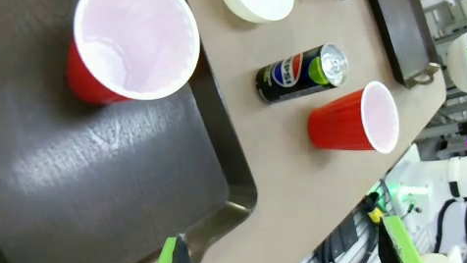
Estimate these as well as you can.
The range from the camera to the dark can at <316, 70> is 39.3 cm.
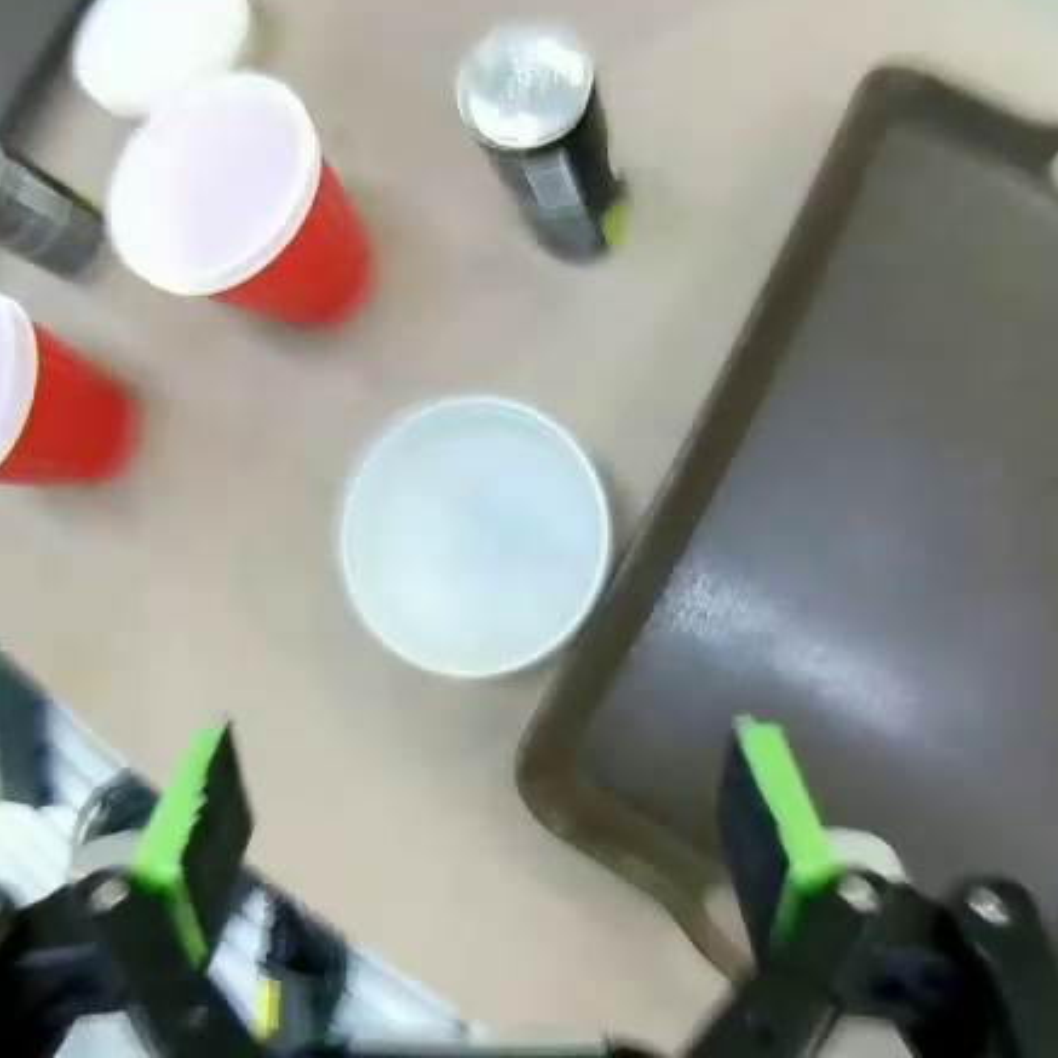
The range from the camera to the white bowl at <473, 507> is 39.5 cm.
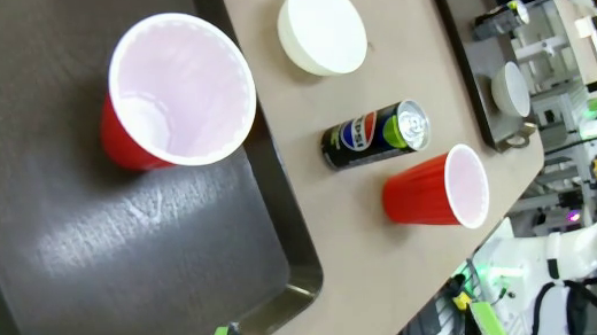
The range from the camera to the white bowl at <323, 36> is 46.8 cm.
